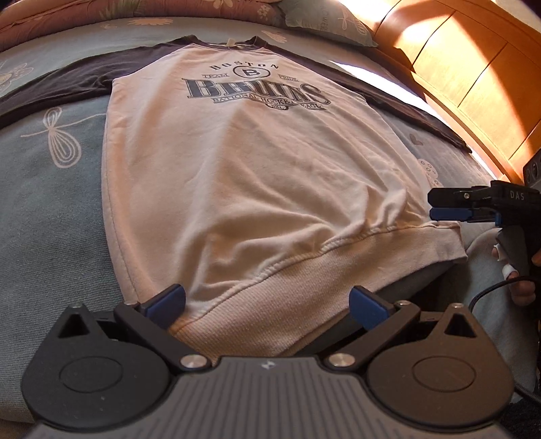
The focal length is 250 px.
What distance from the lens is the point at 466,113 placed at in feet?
1.942

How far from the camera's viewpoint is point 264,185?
212 mm

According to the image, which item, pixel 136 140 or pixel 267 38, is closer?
pixel 136 140

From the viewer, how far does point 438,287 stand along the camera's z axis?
244 millimetres

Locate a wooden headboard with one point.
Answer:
[473, 77]

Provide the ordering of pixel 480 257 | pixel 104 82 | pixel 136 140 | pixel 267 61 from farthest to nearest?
pixel 267 61
pixel 480 257
pixel 104 82
pixel 136 140

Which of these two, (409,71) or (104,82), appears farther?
(409,71)

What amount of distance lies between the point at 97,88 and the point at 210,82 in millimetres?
162

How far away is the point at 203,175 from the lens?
7.69 inches

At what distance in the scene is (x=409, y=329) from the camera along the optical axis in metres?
0.078

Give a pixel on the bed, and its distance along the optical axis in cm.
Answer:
(51,208), 14.4 cm

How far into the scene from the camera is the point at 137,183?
17.9 cm

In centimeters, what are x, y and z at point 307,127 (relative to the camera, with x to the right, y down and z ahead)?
(5.0, -12.8, 29.8)

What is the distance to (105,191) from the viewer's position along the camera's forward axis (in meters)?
0.158

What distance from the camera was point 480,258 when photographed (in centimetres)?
27.4

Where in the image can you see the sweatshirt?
[257,175]

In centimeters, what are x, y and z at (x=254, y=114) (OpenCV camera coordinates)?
(-1.5, -13.1, 26.8)

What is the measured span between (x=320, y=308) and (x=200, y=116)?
0.224m

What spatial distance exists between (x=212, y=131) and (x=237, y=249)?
5.15 inches

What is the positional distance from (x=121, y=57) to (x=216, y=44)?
0.671 feet

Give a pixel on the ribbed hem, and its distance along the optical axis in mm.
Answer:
(305, 286), 167 mm
